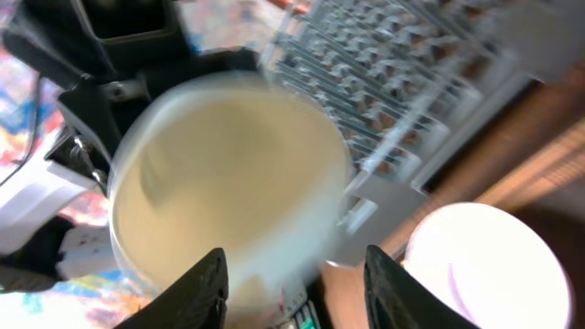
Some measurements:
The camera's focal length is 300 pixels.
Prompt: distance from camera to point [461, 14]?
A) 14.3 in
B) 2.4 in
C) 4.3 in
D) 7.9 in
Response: A)

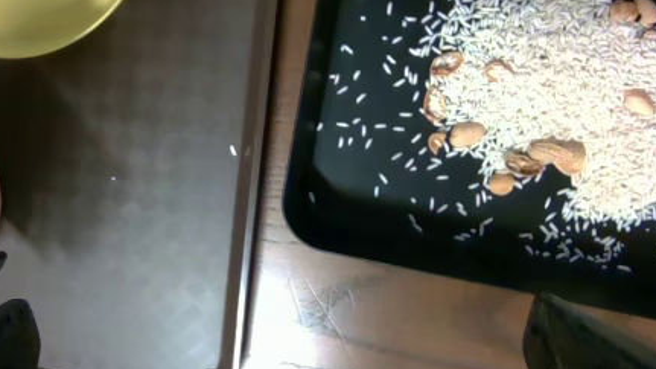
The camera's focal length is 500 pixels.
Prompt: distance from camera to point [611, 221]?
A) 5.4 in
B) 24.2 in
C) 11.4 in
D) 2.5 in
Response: C)

